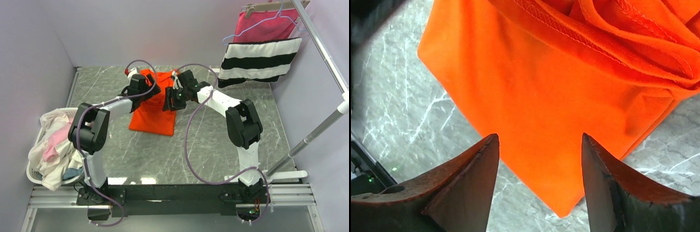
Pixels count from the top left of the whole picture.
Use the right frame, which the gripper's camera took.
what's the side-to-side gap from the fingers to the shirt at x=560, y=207 0.6 inches right
